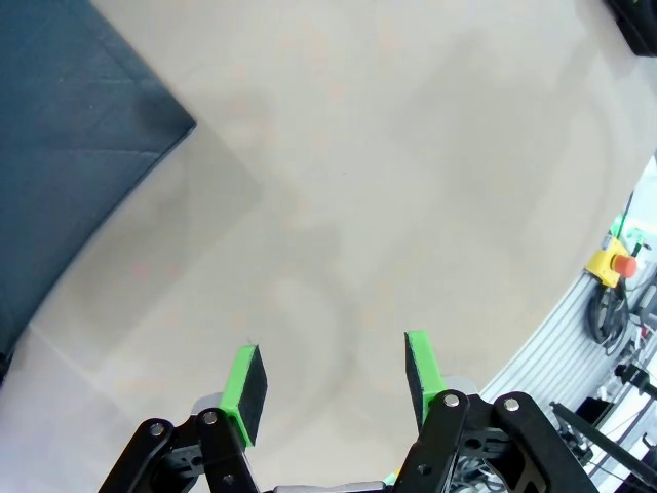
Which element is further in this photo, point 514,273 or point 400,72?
point 514,273

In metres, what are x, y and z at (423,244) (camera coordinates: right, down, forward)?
(0.081, -0.006, 0.316)

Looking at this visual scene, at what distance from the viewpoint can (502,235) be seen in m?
0.34

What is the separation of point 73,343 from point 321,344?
0.21 m

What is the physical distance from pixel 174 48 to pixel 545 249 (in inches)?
15.75

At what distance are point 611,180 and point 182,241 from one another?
19.24 inches

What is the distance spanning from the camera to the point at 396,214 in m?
0.30

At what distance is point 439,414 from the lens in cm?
9.2

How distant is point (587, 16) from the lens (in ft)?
1.01

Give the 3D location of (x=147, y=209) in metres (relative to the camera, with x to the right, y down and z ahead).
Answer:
(-0.132, -0.031, 0.247)

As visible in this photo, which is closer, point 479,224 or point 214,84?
point 214,84

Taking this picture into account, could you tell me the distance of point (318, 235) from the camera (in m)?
0.29

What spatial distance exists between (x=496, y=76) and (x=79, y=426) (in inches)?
20.12

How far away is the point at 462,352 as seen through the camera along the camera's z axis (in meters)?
0.36

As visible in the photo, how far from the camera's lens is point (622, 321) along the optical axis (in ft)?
2.07

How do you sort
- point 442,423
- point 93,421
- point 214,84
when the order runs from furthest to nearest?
1. point 93,421
2. point 214,84
3. point 442,423

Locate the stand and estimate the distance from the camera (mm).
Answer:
[72, 144], 162 mm

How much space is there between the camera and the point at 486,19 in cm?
27.9
